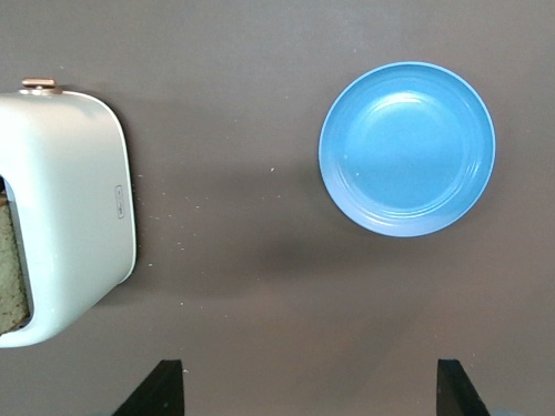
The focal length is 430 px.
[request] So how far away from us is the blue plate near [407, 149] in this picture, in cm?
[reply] It's roughly 49.9 centimeters from the lens.
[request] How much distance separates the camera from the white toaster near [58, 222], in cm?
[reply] 36.9 centimeters from the camera.
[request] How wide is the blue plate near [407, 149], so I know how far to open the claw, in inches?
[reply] My estimate is 7.9 inches.
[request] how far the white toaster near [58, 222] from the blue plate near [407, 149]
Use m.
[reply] 0.357 meters or so.
